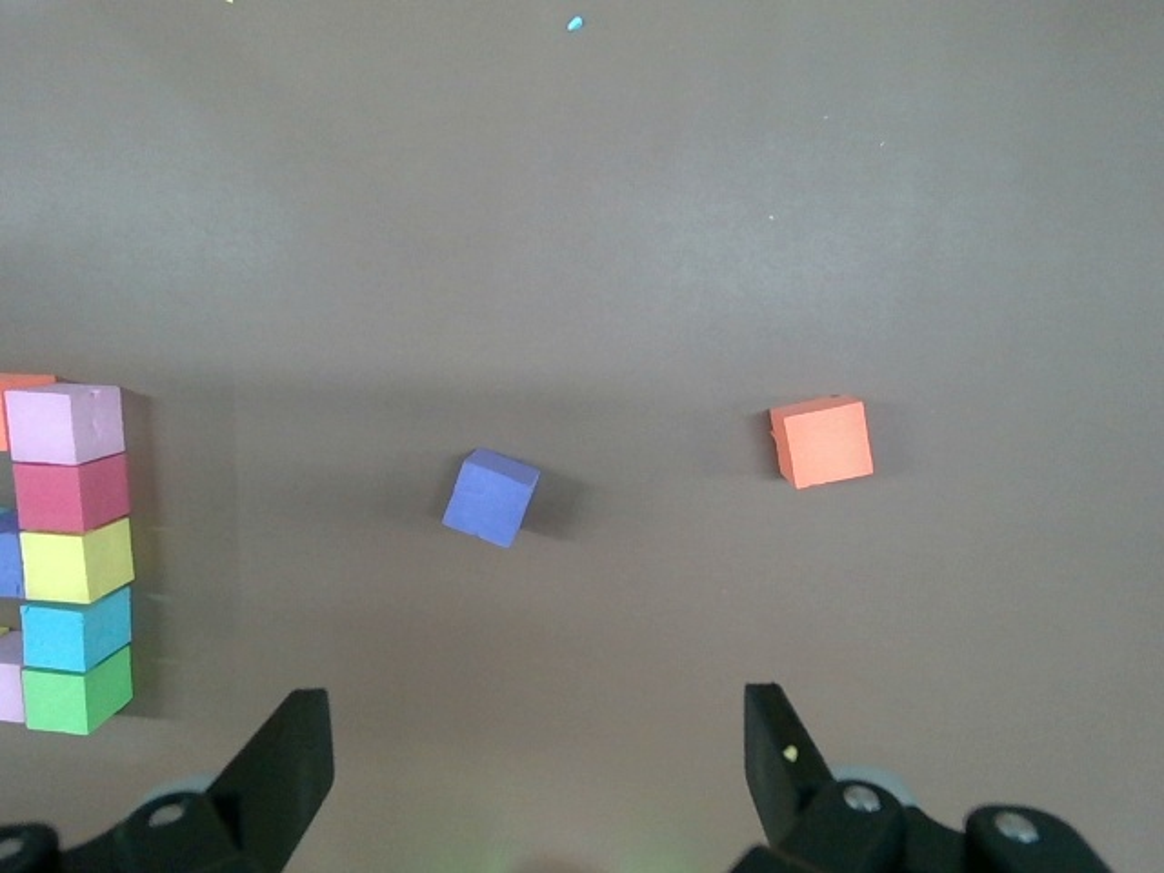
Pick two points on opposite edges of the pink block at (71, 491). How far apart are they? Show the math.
Physical size: about 5.9 cm
Edge pixels: (69, 466), (76, 531)
Apparent size = sqrt((76 - 69)^2 + (531 - 466)^2) = 65 px
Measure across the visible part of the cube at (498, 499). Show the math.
Physical size: about 5.8 cm
Edge pixels: (457, 484), (524, 509)
Apparent size = sqrt((524 - 457)^2 + (509 - 484)^2) = 72 px
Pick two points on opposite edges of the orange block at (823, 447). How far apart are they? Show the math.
Physical size: about 6.5 cm
Edge pixels: (814, 401), (830, 481)
Apparent size = sqrt((830 - 814)^2 + (481 - 401)^2) = 82 px
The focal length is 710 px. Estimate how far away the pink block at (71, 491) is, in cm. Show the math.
Depth = focal length * physical size / apparent size = 710 * 5.9 / 65 = 64.4 cm
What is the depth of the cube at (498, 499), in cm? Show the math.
Depth = focal length * physical size / apparent size = 710 * 5.8 / 72 = 57.2 cm
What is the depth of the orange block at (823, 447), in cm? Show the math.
Depth = focal length * physical size / apparent size = 710 * 6.5 / 82 = 56.3 cm
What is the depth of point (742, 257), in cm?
58.6
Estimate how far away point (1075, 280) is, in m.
0.568
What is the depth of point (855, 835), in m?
0.097
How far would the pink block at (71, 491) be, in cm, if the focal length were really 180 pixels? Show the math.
Depth = focal length * physical size / apparent size = 180 * 5.9 / 65 = 16.3 cm
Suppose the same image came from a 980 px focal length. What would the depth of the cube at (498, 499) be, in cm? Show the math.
Depth = focal length * physical size / apparent size = 980 * 5.8 / 72 = 78.9 cm
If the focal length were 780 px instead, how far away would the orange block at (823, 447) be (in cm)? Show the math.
Depth = focal length * physical size / apparent size = 780 * 6.5 / 82 = 61.8 cm
